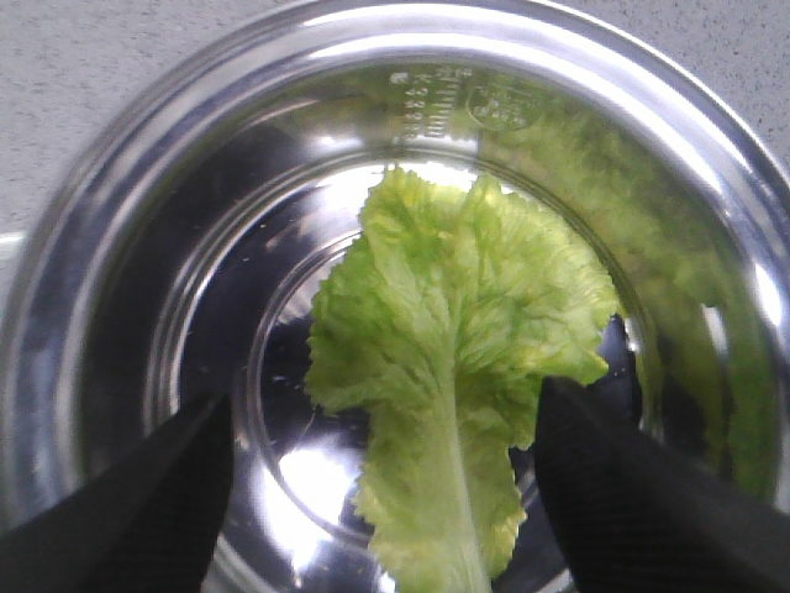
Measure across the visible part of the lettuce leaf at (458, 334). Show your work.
Physical size ≈ 14.2 cm
Opposite edges: (366, 519), (527, 199)
Size in the image = √((527 − 366)² + (519 − 199)²) = 358 px
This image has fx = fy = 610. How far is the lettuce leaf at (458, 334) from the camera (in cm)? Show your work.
Depth = focal length × physical size ÷ size in the image = 610 × 14.2 ÷ 358 = 24.2 cm
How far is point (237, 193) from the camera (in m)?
0.231
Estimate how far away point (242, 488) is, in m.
0.244
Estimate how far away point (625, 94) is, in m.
0.201
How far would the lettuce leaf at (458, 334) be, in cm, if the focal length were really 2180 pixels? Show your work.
Depth = focal length × physical size ÷ size in the image = 2180 × 14.2 ÷ 358 = 86.5 cm
